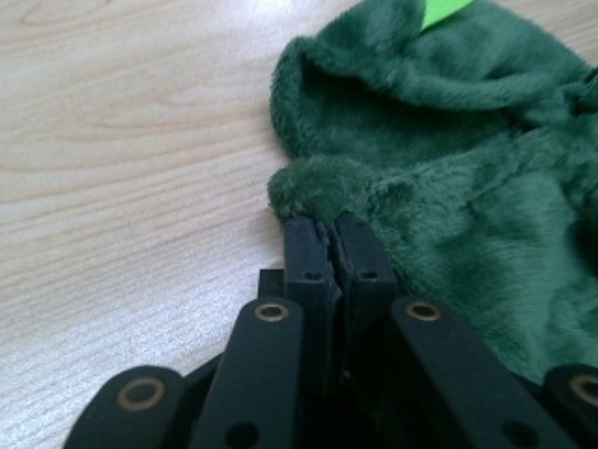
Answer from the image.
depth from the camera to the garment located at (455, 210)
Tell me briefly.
Looks like 10.0cm.
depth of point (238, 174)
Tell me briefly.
Looks like 12.7cm.
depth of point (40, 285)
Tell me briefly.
Looks like 10.4cm.
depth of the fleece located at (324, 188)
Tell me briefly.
Looks like 9.3cm.
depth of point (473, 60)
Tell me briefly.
Looks like 13.0cm.
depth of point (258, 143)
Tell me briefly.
Looks like 13.2cm.
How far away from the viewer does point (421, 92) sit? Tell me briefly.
I'd estimate 12.4cm.
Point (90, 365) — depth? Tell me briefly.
It's roughly 10.0cm from the lens.
